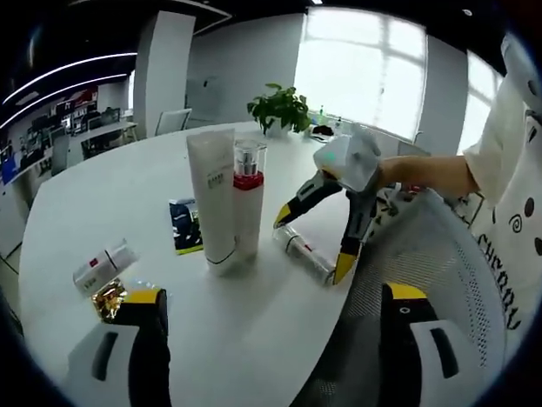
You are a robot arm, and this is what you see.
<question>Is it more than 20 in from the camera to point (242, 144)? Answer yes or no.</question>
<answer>No</answer>
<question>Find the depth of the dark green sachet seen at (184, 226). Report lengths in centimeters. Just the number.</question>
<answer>30.2</answer>
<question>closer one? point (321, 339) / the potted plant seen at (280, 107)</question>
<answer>point (321, 339)</answer>
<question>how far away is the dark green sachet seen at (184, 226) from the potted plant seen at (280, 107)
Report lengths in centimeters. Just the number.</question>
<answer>84.2</answer>
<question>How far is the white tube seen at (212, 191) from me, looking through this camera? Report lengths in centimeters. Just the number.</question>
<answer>16.6</answer>
